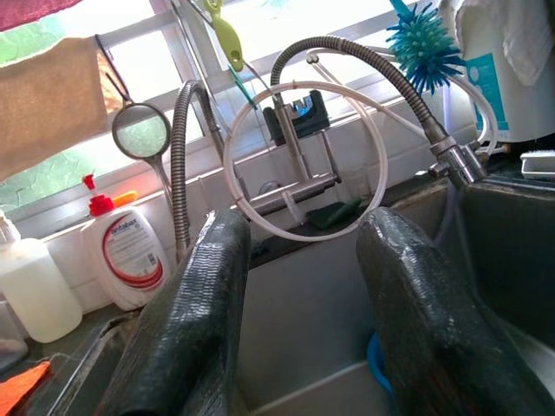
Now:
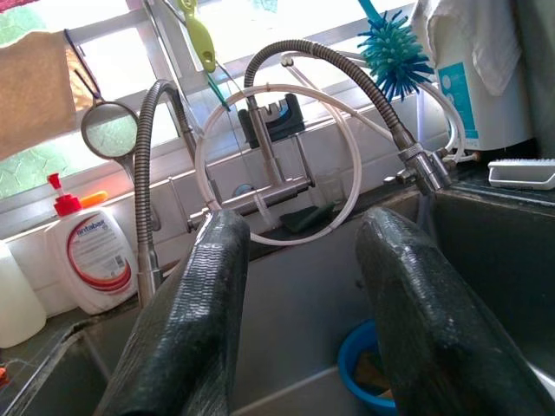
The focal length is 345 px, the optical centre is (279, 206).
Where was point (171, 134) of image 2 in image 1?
[197, 133]
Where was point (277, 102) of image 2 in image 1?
[301, 99]
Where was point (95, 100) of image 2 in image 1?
[125, 102]
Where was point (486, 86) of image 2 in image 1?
[518, 76]
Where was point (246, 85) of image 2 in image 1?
[273, 83]
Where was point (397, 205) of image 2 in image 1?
[424, 200]
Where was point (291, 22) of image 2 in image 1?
[313, 18]
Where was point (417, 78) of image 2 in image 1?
[448, 71]
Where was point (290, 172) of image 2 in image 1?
[317, 168]
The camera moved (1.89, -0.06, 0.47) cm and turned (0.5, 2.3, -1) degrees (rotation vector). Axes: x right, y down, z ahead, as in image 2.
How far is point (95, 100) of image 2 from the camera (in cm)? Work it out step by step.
Same point in image 1: (125, 102)
Lens distortion: small
Corrected for the turn = (125, 102) rotated by (-0.5, -2.3, 1) degrees = (110, 101)
Disparity in x = 110 − 95 = 15 px
Pixels from centre = 110 − 279 = -169 px
Depth = (focal length × move right − pixels from centre × move ahead) ÷ disparity = (345 × 1.89 − (-169) × 0.47) ÷ 15 = (652.05 − (-79.43)) ÷ 15 = 731.48 ÷ 15 = 48.8 cm
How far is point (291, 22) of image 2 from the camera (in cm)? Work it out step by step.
Same point in image 1: (313, 18)
Lens distortion: small
Corrected for the turn = (313, 18) rotated by (-0.5, -2.3, 1) degrees = (302, 23)
Disparity in x = 302 − 291 = 11 px
Pixels from centre = 302 − 279 = 23 px
Depth = (focal length × move right − pixels from centre × move ahead) ÷ disparity = (345 × 1.89 − 23 × 0.47) ÷ 11 = (652.05 − 10.81) ÷ 11 = 641.24 ÷ 11 = 58.3 cm
